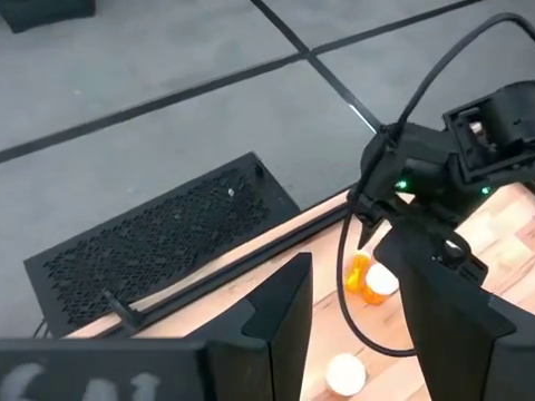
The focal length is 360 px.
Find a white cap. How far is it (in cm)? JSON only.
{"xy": [346, 374], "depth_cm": 42.7}
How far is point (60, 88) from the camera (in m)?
1.859
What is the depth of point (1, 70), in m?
1.883
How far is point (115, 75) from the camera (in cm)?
195.0
